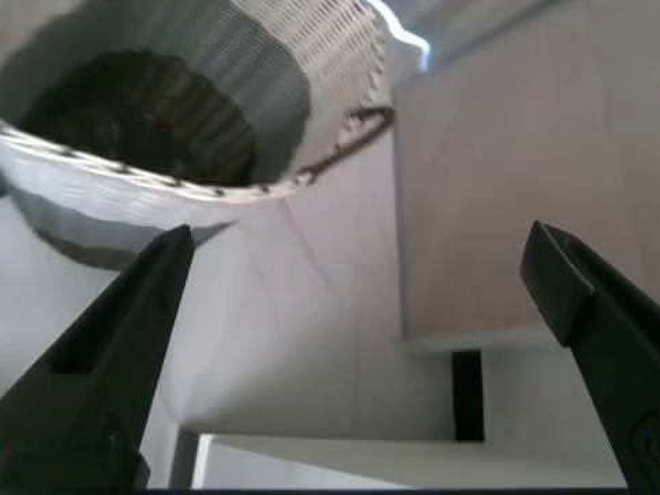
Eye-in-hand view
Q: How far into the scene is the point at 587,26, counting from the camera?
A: 0.987 meters
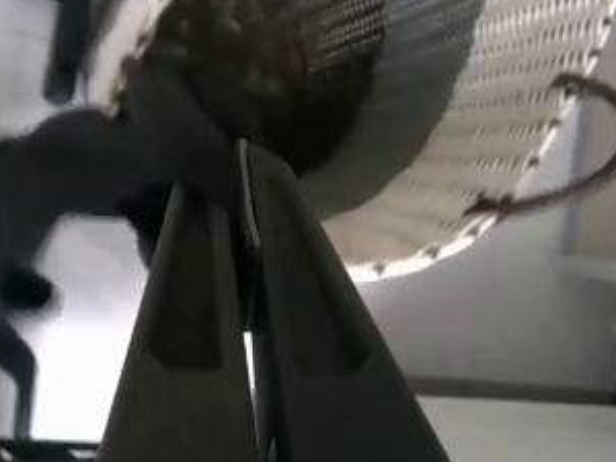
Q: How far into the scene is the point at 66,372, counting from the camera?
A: 0.836 meters
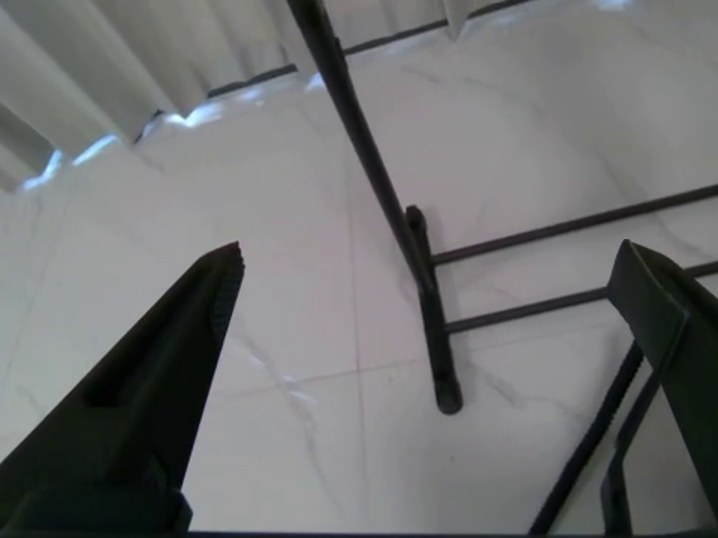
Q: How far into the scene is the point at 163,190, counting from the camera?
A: 1.218 meters
